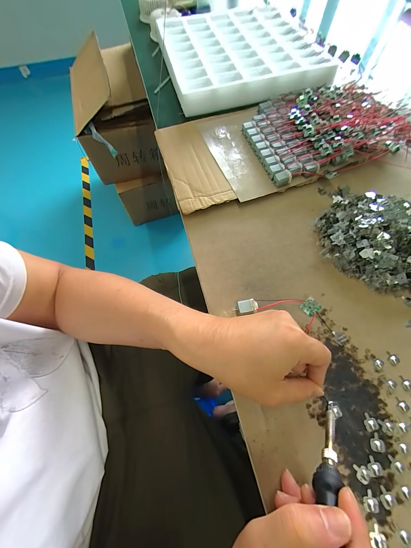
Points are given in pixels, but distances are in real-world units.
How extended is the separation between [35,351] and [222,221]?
1.005 feet

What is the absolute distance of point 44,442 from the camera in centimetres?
24.4

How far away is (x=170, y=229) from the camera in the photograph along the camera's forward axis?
1.274 meters

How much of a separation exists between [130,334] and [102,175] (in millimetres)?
1054

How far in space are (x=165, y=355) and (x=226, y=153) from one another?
36.3cm

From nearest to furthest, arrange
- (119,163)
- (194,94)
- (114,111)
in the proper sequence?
(194,94)
(114,111)
(119,163)

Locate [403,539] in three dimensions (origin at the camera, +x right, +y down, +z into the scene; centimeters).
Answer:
(17.0, 22.7, 18.7)

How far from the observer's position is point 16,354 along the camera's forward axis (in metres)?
0.259

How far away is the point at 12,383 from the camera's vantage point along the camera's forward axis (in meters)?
0.247

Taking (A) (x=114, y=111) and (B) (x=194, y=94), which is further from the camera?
(A) (x=114, y=111)

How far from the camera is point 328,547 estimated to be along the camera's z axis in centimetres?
13.2

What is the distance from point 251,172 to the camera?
1.211 feet

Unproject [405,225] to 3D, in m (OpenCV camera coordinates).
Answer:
(0.254, -0.061, 0.278)

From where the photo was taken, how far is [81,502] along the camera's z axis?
233mm

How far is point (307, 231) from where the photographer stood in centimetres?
32.1

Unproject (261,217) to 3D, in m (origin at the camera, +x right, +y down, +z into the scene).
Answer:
(0.087, -0.086, 0.339)

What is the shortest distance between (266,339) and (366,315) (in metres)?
0.165

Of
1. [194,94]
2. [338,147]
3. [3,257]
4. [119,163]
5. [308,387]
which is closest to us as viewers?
[308,387]

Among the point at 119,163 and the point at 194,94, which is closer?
the point at 194,94

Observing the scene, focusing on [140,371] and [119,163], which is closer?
[140,371]

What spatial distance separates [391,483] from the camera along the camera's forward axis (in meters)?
0.204

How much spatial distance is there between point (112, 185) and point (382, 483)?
1296 millimetres

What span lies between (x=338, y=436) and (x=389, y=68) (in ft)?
4.497
